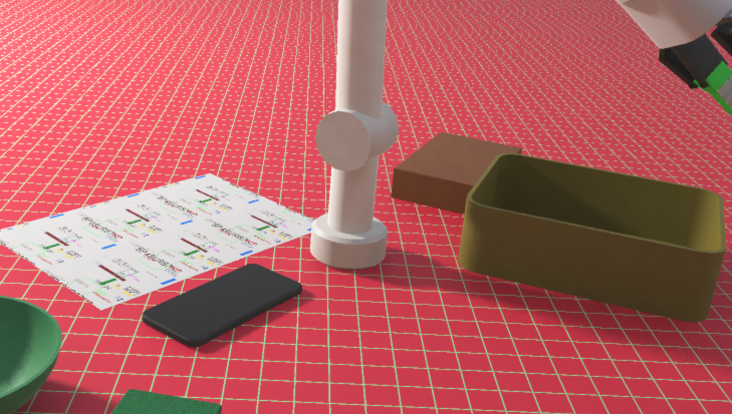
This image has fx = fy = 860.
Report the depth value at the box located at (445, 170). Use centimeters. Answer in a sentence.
It's about 106.7 centimeters away.

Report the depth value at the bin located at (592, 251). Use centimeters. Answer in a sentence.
It's about 84.8 centimeters away.

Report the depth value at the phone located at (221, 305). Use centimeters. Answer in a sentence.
It's about 77.6 centimeters away.

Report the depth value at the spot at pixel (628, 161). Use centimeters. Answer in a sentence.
It's about 129.0 centimeters away.

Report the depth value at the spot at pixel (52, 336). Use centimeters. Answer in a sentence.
It's about 64.6 centimeters away.

